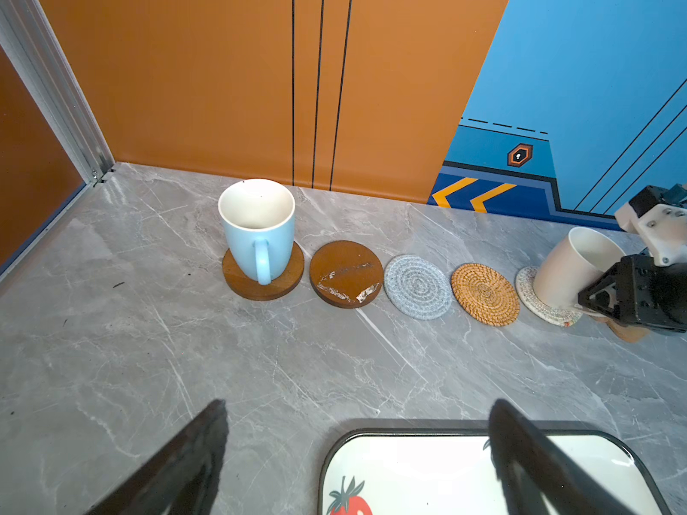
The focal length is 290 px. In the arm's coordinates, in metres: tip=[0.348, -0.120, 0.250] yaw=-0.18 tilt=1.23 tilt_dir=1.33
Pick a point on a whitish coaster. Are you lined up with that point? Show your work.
Whitish coaster: pixel (537, 305)
Spot straight below the gripper: (306, 500)
Offset right in the picture ≈ 0.327 m
Offset up in the picture ≈ 0.222 m
Picture right, in the arm's axes = (cos(yaw), sin(yaw)) = (cos(-0.18), sin(-0.18)) = (0.984, -0.179)
Picture up, in the arm's axes = (-sin(yaw), cos(yaw)) = (0.179, 0.984)
Move = offset right × picture right + offset up × picture up = 0.327 × (0.984, -0.179) + 0.222 × (0.179, 0.984) = (0.362, 0.160) m
Goal = tip + move = (0.348, -0.120) + (0.362, 0.160) = (0.710, 0.040) m
Length of the move = √(0.362² + 0.160²) = 0.396 m
Lined up (within 0.02 m)? 0.396 ≥ 0.02, so no
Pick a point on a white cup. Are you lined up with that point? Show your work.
White cup: pixel (568, 267)
Spot straight below the gripper: (306, 500)
Offset right in the picture ≈ 0.318 m
Offset up in the picture ≈ 0.226 m
Picture right, in the arm's axes = (cos(yaw), sin(yaw)) = (cos(-0.18), sin(-0.18)) = (0.984, -0.179)
Picture up, in the arm's axes = (-sin(yaw), cos(yaw)) = (0.179, 0.984)
Move = offset right × picture right + offset up × picture up = 0.318 × (0.984, -0.179) + 0.226 × (0.179, 0.984) = (0.353, 0.165) m
Goal = tip + move = (0.348, -0.120) + (0.353, 0.165) = (0.701, 0.045) m
Length of the move = √(0.353² + 0.165²) = 0.390 m
Lined up (within 0.02 m)? 0.390 ≥ 0.02, so no
